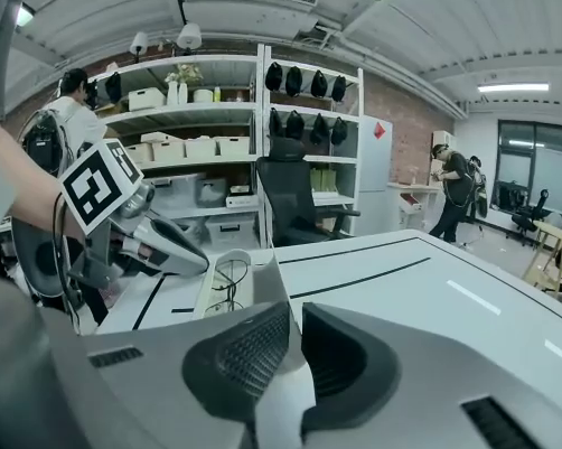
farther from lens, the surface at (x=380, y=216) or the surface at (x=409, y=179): the surface at (x=409, y=179)
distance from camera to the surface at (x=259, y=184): 5ft
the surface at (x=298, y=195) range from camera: 4ft
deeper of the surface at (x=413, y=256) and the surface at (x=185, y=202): the surface at (x=185, y=202)
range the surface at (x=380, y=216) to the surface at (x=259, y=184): 5ft
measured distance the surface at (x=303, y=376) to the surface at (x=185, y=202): 5ft
